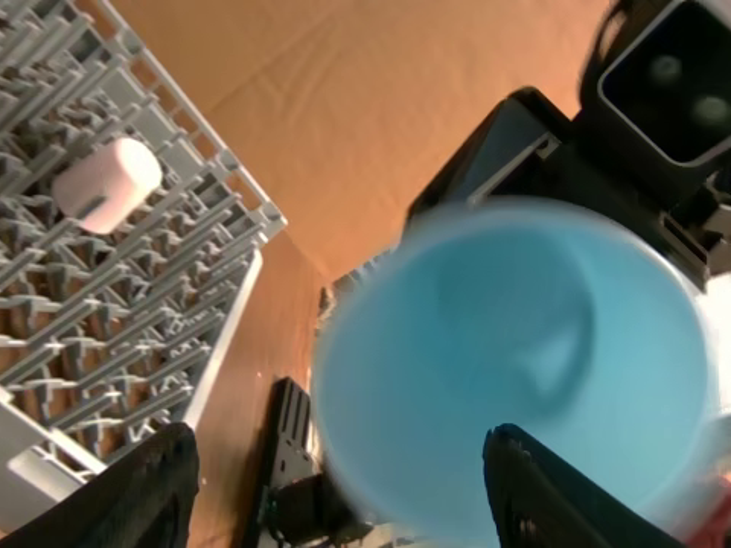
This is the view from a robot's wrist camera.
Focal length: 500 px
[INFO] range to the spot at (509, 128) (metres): 0.176
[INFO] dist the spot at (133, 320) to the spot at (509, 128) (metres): 0.445
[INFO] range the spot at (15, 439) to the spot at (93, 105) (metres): 0.469
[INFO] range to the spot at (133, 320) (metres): 0.499
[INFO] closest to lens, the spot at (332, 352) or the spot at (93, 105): spot at (332, 352)
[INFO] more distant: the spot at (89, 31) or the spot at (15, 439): spot at (89, 31)
